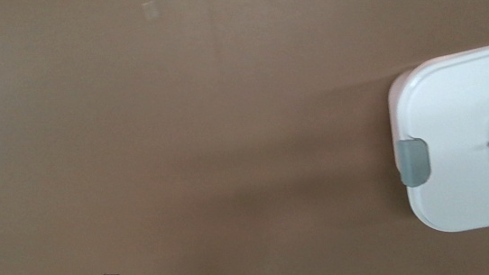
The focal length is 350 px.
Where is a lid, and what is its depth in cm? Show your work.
Position in the image: (462, 108)
Opposite edges: (461, 53), (461, 230)
Apparent size = 230 − 53 = 177 px
Physical size ≈ 24.4 cm
Depth = focal length × physical size ÷ apparent size = 350 × 24.4 ÷ 177 = 48.2 cm
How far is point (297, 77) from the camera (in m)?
0.589
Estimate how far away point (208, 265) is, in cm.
69.5
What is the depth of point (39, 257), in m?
0.716
